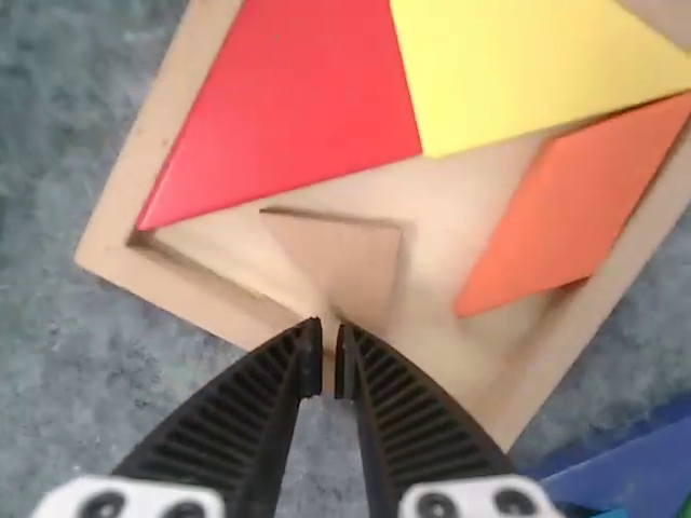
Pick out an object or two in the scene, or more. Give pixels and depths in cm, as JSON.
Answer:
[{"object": "yellow triangle", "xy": [518, 59], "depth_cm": 10.6}, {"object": "red triangle", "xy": [293, 103], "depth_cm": 10.7}, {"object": "small plain wood triangle", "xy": [340, 260], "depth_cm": 12.0}, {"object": "square wooden tray", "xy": [109, 254], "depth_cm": 11.1}, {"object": "orange parallelogram", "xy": [561, 210], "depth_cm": 11.4}]

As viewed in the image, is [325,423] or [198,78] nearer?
[198,78]

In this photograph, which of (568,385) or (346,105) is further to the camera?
(568,385)

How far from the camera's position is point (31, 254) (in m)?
0.118

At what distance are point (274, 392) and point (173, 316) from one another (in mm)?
41

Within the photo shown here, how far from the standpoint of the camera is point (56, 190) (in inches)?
4.54

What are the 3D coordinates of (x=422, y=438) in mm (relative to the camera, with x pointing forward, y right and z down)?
(85, 14, 32)

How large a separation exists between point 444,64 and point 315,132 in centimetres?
3.1

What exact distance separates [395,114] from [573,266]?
5.6 centimetres

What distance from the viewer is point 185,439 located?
0.272 ft

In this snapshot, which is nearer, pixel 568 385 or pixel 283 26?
pixel 283 26

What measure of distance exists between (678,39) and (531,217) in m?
0.049

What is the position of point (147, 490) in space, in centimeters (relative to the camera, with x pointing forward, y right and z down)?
(7.1, -2.8, 3.4)

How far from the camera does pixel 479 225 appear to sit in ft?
0.395

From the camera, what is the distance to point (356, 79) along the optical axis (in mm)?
107

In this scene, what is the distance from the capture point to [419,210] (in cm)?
11.9

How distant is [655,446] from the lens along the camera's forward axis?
13.2cm

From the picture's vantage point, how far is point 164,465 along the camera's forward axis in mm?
77
